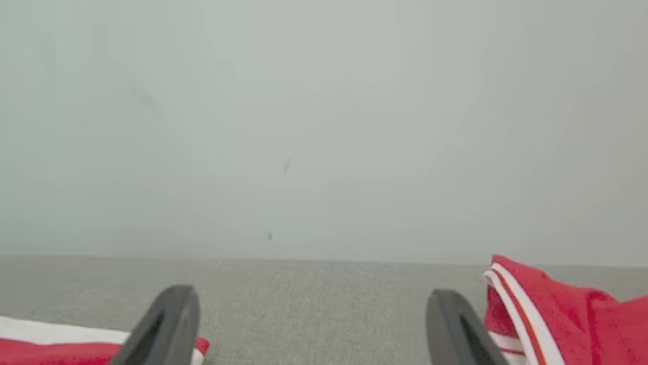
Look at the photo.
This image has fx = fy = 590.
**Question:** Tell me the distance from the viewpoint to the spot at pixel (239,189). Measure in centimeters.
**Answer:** 68.4 centimeters

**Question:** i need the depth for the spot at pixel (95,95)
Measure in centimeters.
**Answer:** 66.0 centimeters

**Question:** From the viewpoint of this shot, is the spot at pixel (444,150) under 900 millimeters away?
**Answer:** Yes

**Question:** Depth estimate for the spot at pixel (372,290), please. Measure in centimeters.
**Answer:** 38.2 centimeters

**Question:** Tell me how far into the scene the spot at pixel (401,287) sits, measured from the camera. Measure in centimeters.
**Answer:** 38.9 centimeters

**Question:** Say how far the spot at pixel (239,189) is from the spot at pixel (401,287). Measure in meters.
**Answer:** 0.337 meters

